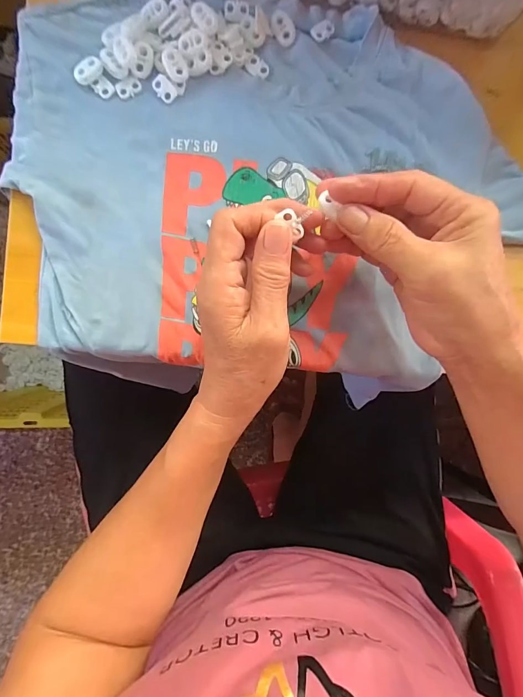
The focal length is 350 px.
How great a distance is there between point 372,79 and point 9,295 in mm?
327

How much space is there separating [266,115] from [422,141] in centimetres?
12.5

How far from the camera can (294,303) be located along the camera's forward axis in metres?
0.276

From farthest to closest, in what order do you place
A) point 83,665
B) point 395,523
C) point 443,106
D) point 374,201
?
point 395,523, point 443,106, point 83,665, point 374,201

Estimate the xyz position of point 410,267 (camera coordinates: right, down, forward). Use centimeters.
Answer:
(8.3, -4.6, 19.8)

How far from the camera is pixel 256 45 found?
0.271m

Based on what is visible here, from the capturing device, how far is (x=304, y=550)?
378 millimetres

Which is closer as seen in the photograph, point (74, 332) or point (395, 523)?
point (74, 332)

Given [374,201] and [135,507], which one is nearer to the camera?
[374,201]

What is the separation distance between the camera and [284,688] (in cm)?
19.7

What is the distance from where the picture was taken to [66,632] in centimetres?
24.3

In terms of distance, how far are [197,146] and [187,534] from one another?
0.301 meters

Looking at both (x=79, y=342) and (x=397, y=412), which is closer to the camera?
(x=79, y=342)

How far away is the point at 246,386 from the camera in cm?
21.7

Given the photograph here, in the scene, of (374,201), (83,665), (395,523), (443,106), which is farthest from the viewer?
(395,523)

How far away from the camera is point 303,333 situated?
0.274 meters

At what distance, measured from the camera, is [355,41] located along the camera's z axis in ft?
0.909

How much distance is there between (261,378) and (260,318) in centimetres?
3.8

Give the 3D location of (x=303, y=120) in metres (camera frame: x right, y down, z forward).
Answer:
(0.032, -0.178, 0.275)

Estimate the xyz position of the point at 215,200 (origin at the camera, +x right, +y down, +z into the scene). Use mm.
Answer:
(-35, -115, 273)

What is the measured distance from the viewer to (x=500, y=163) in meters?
0.284

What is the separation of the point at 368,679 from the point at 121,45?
44.1 centimetres

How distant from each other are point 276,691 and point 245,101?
39.0 cm
